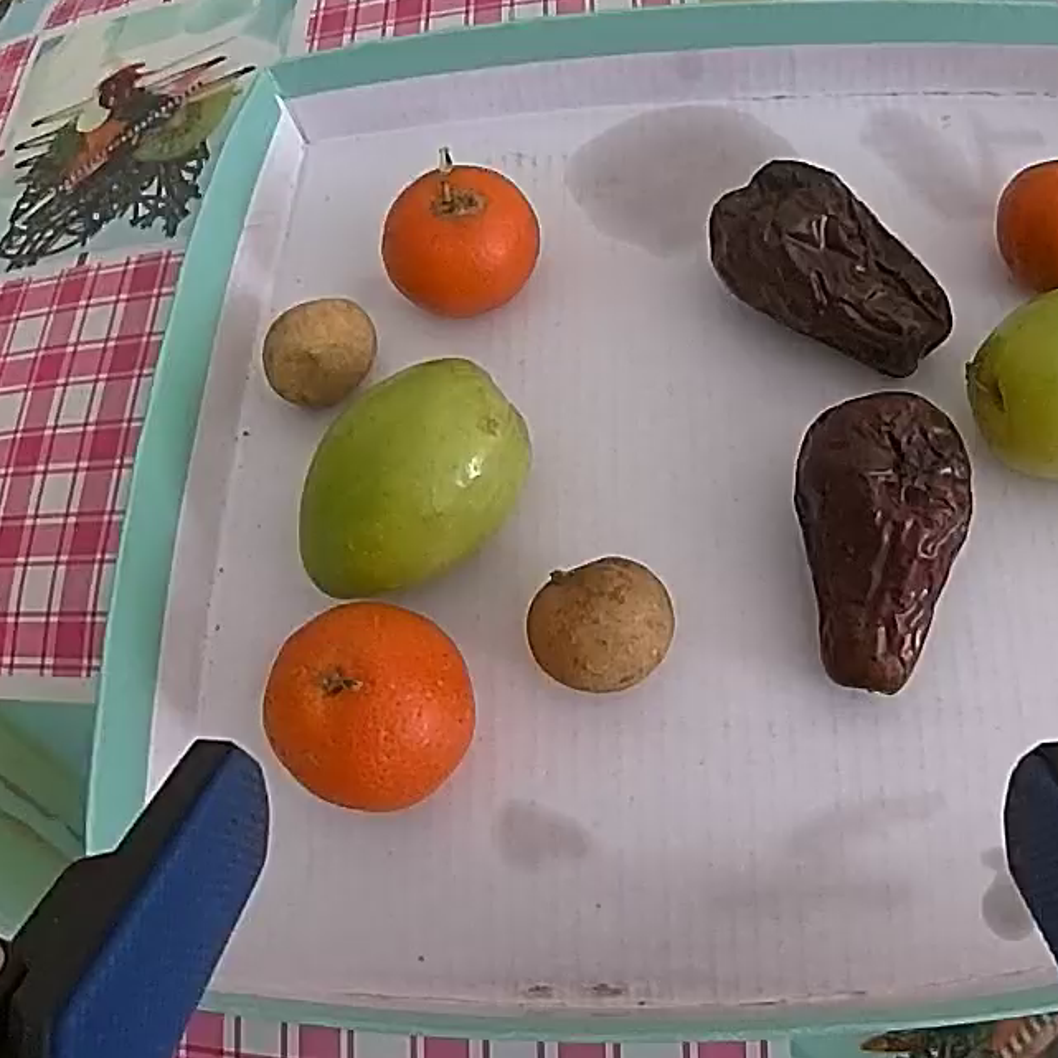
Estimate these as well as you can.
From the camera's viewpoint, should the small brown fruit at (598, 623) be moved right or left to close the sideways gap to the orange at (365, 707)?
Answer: Left
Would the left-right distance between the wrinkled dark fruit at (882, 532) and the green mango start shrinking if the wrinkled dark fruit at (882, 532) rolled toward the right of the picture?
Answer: No
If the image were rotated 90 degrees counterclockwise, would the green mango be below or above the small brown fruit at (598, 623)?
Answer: Below
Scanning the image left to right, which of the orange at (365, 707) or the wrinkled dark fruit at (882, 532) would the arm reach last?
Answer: The wrinkled dark fruit
